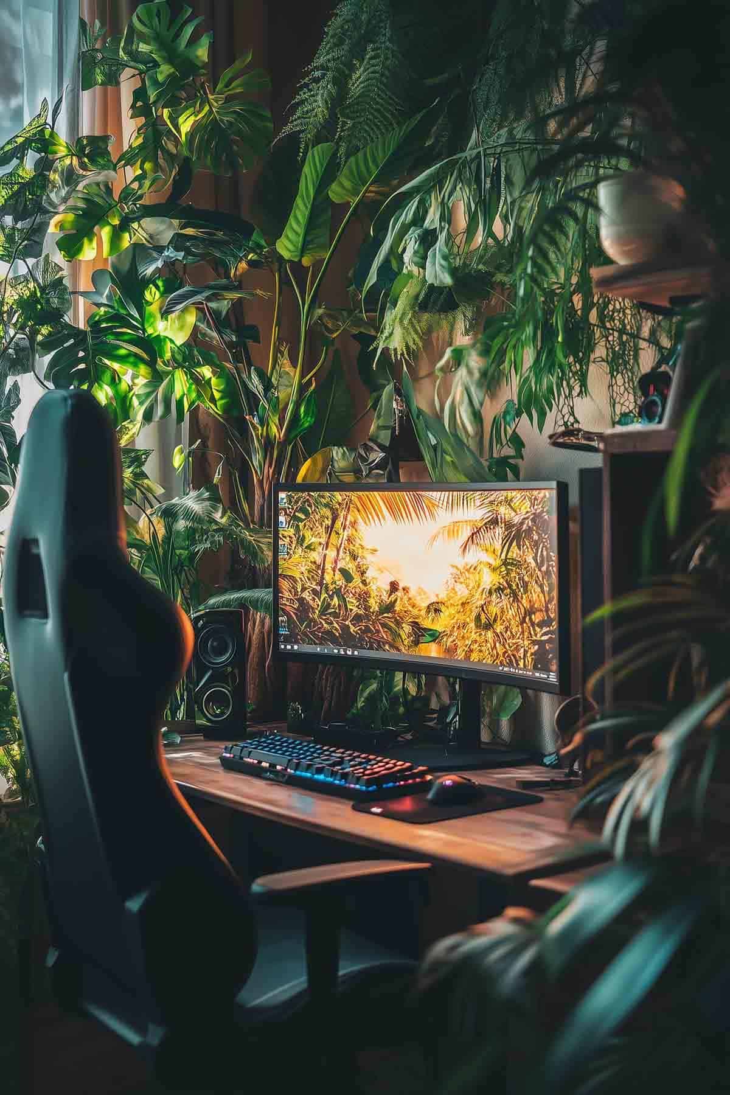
Q1. The white ceramic plant pot: how wide? Answer in centimeters. Digits only.
A1. 15

Q2. how far apart the white ceramic plant pot located at (x=642, y=217) and the mechanical keyboard located at (x=325, y=766)
Answer in centimeters. Digits only.
A2. 111

